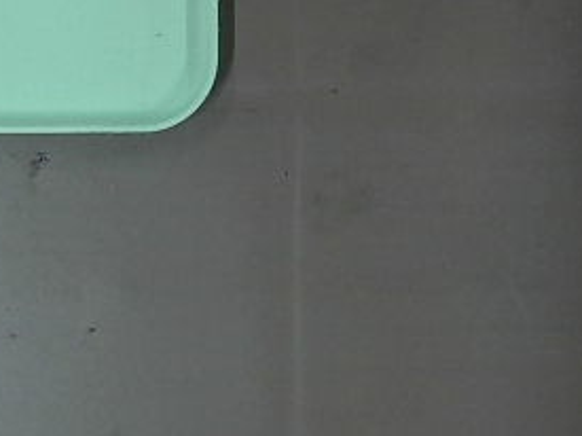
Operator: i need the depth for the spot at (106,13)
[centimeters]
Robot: 44.0 cm
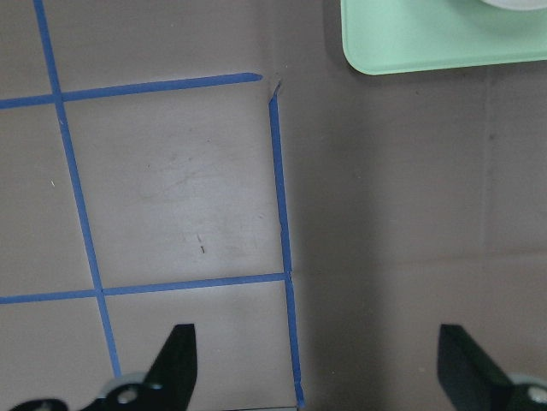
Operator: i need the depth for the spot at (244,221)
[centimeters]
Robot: 47.1 cm
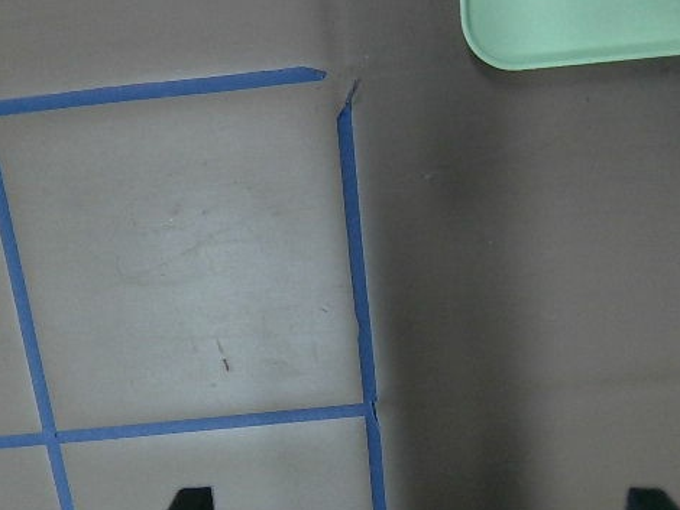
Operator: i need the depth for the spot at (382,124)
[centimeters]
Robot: 44.8 cm
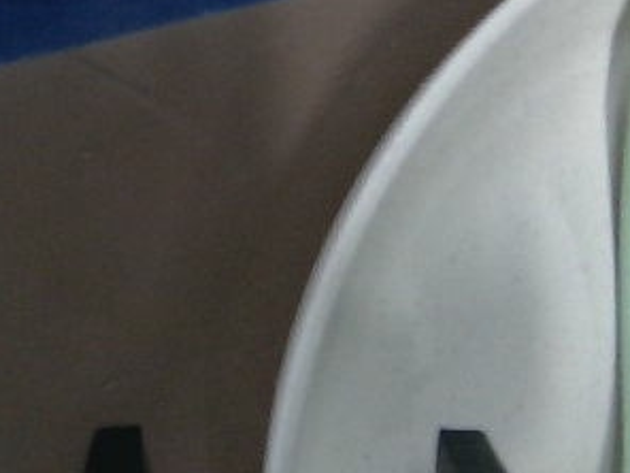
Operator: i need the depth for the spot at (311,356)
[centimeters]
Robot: 16.2 cm
